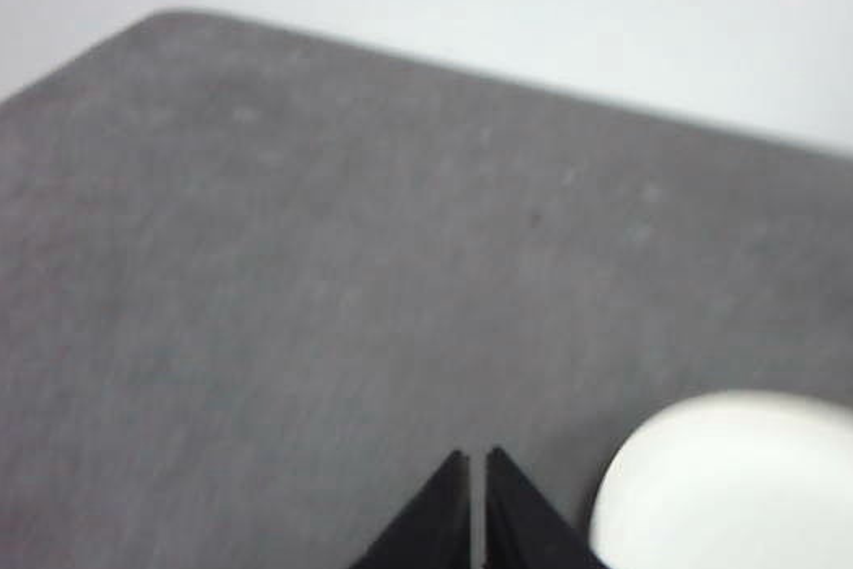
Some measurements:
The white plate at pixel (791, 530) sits 23.7 cm from the gripper's fingertips.
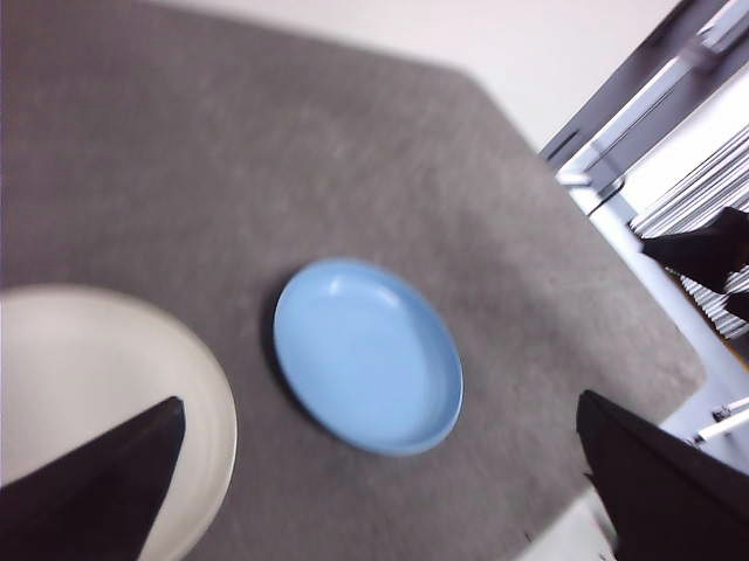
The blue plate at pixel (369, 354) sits 38.8 cm from the gripper's fingertips.
